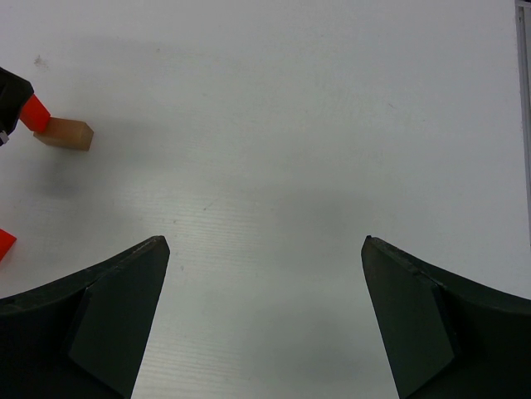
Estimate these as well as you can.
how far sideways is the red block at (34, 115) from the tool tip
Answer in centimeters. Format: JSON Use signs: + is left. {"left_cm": 23.0}
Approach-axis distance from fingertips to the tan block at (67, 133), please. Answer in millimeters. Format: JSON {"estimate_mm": 197}
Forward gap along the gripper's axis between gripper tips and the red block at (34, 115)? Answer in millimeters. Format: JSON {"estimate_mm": 191}
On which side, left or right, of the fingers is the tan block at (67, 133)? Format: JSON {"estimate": "left"}
